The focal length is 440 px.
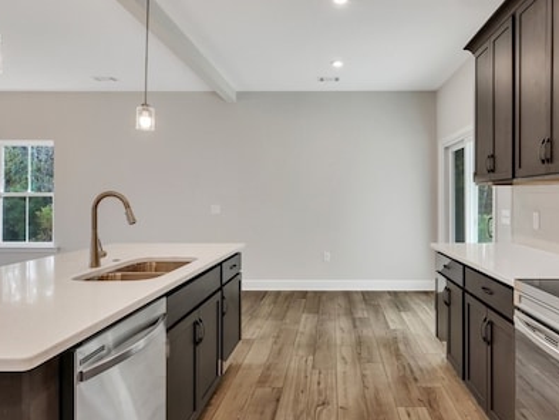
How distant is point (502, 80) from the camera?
2661mm

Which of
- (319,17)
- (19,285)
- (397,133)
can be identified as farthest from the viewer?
(397,133)

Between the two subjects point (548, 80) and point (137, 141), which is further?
point (137, 141)

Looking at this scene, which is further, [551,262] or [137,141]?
[137,141]

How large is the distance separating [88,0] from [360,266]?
167 inches

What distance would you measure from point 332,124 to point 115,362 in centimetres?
483

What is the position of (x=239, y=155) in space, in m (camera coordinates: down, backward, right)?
(-0.74, -6.06, -0.52)

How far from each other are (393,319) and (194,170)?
3.35 meters

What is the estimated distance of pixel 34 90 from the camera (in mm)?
6378

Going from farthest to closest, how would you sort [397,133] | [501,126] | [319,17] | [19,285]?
[397,133] → [319,17] → [501,126] → [19,285]

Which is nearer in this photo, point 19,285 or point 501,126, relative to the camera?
point 19,285

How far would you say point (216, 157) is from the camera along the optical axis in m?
6.11

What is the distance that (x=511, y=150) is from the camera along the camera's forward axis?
8.34ft

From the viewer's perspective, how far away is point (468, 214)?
474cm

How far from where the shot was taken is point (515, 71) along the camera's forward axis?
8.12 ft

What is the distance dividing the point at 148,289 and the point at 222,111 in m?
4.56

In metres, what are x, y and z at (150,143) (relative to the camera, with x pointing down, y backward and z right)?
(-0.93, -6.23, -1.75)

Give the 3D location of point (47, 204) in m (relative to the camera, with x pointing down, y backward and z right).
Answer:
(-0.09, -6.57, -3.22)

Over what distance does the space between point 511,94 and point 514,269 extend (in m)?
1.14

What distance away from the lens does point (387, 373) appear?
10.2 ft

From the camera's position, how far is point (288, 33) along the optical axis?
12.4ft

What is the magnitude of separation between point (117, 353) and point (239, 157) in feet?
15.4

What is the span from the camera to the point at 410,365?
3.24 meters
